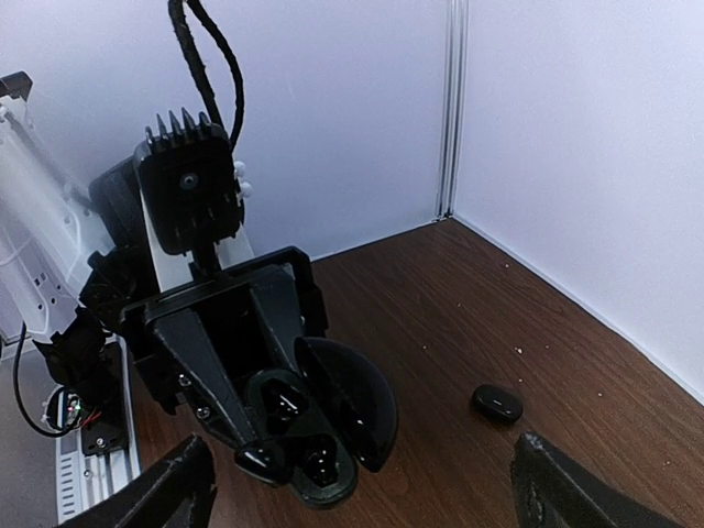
Q: Which side of the fingers is the earbud located at (253, 462) on, and how far over (centimeters)? A rough figure will do. Write numbers in words.
A: left three centimetres
Q: Which way should I jog the tool to line it up with the case located at (320, 441), left or right?
A: left
